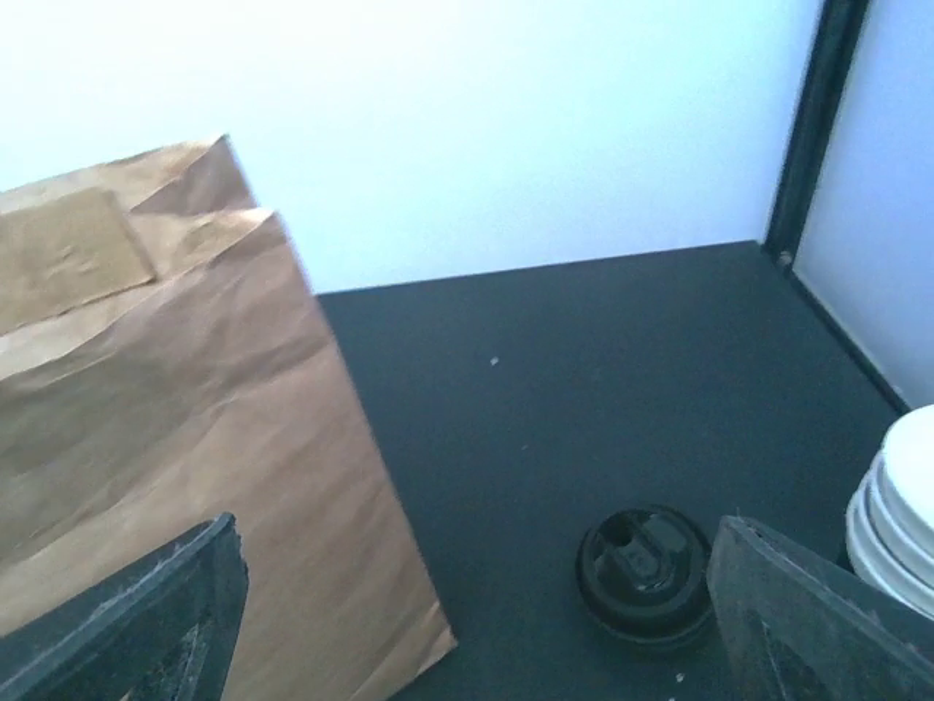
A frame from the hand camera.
From the jaws, how far left or right is the round black lid?
Options: 104 millimeters right | 104 millimeters left
104 millimeters right
Gripper-frame vertical error to the round black lid?
Options: 188 millimeters up | 188 millimeters down
188 millimeters down
How far ahead of your fingertips is the round black lid, counting only the way the gripper faces?
Options: 105 millimeters | 183 millimeters
183 millimeters
How far ahead, along the approach direction, is the brown bag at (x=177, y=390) from the gripper fingers?
Options: 38 millimeters | 64 millimeters | 110 millimeters | 187 millimeters
64 millimeters
How far apart sideways are the gripper tips and the brown bag, and in what direction?
Options: 83 millimeters left | 83 millimeters right
83 millimeters left
